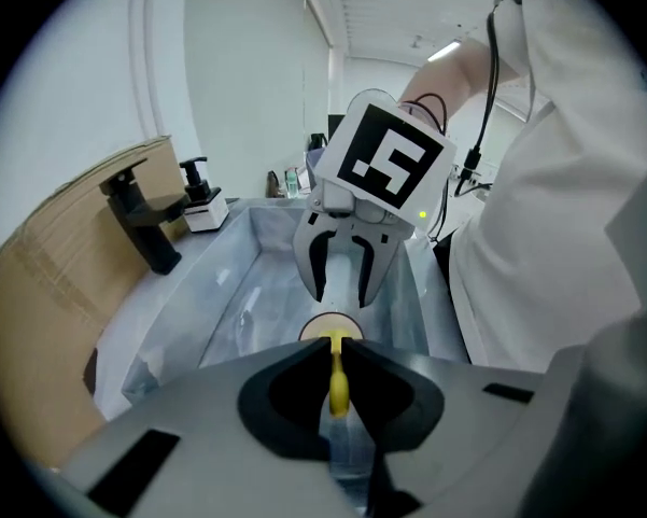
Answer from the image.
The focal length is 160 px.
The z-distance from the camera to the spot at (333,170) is 104 mm.
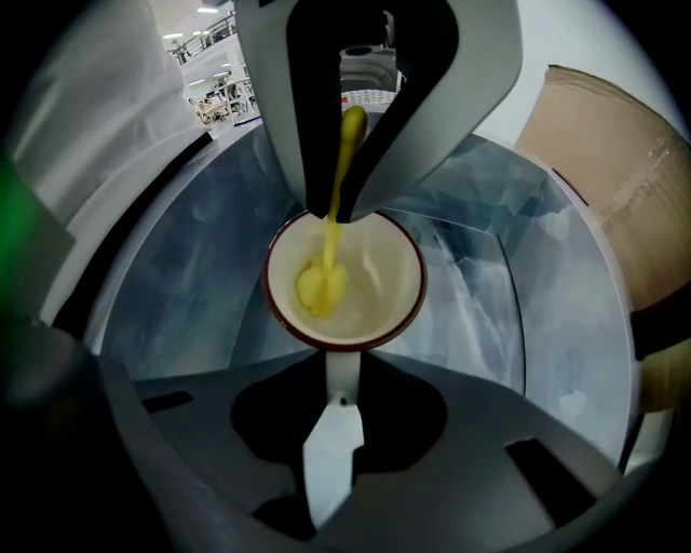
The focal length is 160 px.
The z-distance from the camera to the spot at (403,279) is 102 mm.
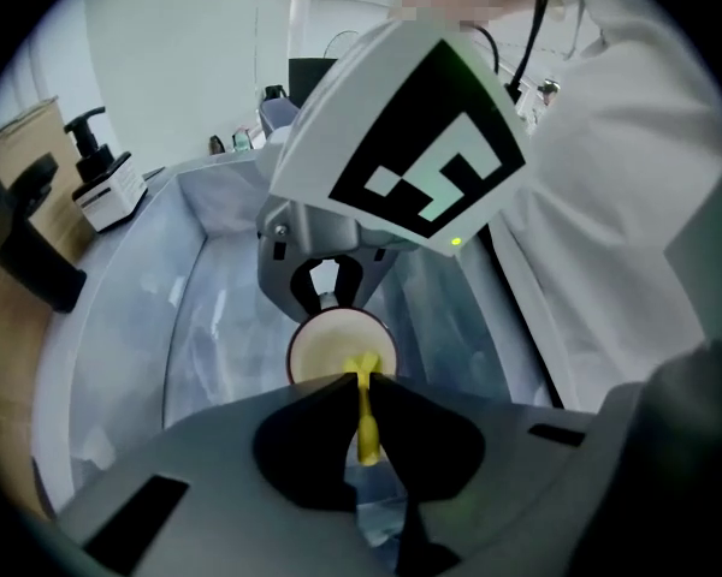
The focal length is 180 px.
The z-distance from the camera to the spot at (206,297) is 224 mm.
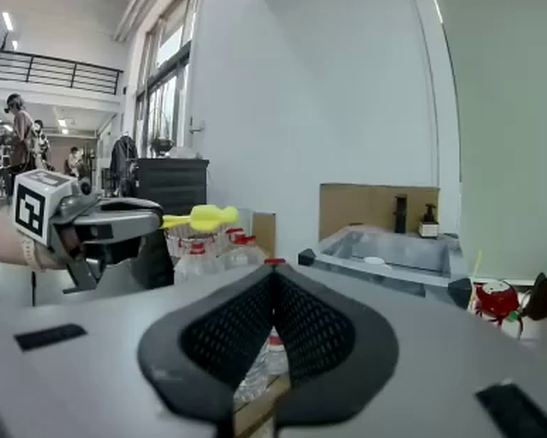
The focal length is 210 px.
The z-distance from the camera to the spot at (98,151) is 4952 mm.
